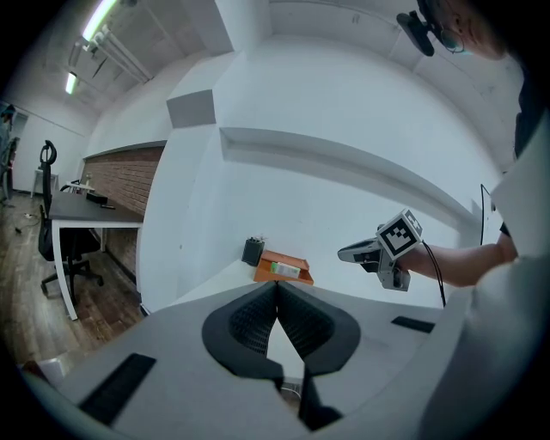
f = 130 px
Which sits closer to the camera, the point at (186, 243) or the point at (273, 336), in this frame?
the point at (273, 336)
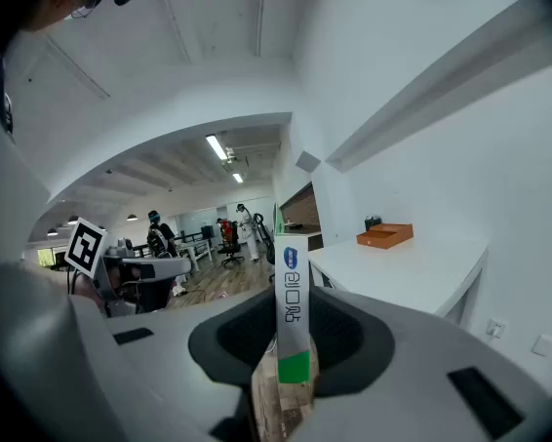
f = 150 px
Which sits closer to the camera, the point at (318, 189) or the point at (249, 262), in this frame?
the point at (318, 189)
